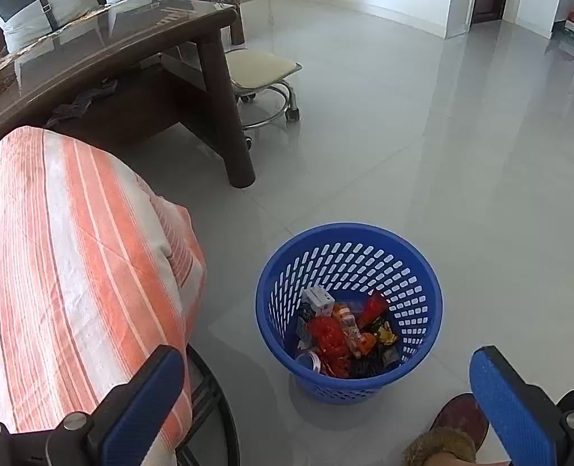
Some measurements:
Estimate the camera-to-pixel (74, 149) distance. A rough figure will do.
34cm
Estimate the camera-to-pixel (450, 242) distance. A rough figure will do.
76cm
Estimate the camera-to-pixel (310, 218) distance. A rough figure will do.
83cm
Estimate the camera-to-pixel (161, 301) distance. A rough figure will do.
22cm
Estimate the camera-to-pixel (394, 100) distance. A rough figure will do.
118cm
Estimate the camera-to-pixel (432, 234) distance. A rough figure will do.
78cm
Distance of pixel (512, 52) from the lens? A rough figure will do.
162cm
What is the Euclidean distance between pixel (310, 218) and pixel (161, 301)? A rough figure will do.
64cm
